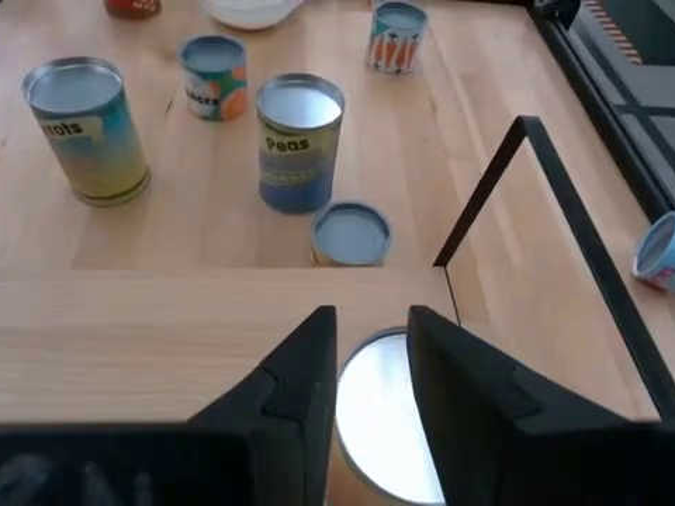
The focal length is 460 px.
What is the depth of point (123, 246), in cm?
36.6
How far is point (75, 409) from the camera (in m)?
0.249
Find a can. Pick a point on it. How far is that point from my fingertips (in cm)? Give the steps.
Where the fingertips would meet: pixel (375, 328), depth ≈ 10.9 cm
Can: pixel (72, 86), depth ≈ 33.2 cm
Ahead = object depth − fingertip depth = 33.2 − 10.9 = 22.3 cm
Right of the fingertips ≈ -20.0 cm
Down from the fingertips ≈ -13.9 cm
Straight-line distance = √(ahead² + right² + down²) = √(22.3² + (-20.0)² + (-13.9)²) = 33.0 cm
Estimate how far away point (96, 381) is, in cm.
25.9
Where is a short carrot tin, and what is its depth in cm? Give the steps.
Pixel: (213, 54)
Opposite edges: (212, 35), (215, 119)
Size in pixels = √((215 − 212)² + (119 − 35)²) = 84 px
Physical size ≈ 8.1 cm
Depth = focal length × physical size ÷ size in pixels = 460 × 8.1 ÷ 84 = 44.4 cm
